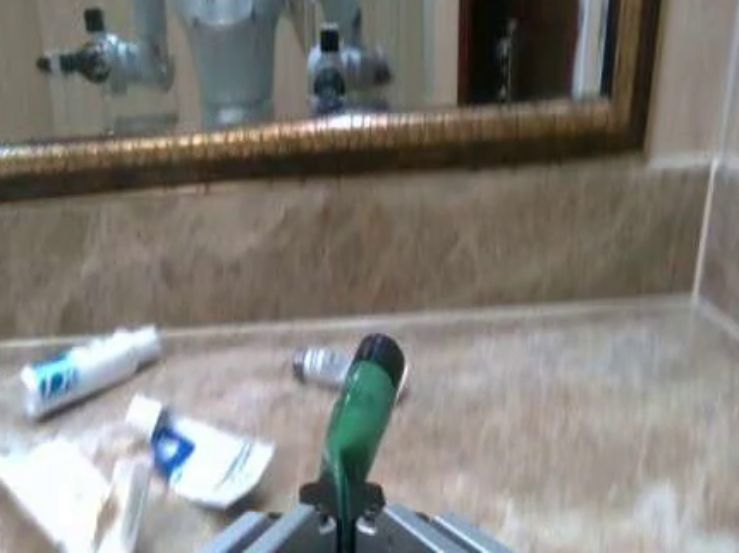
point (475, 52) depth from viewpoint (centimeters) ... 166.8
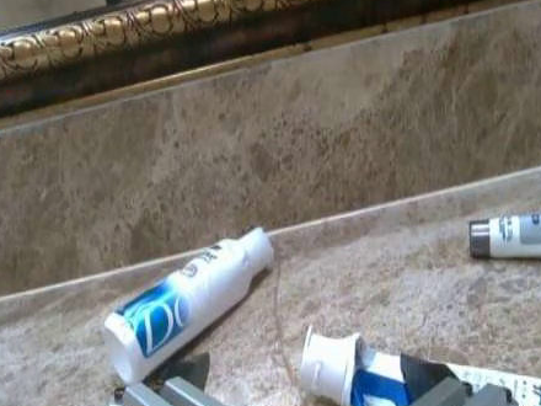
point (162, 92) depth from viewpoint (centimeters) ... 36.8
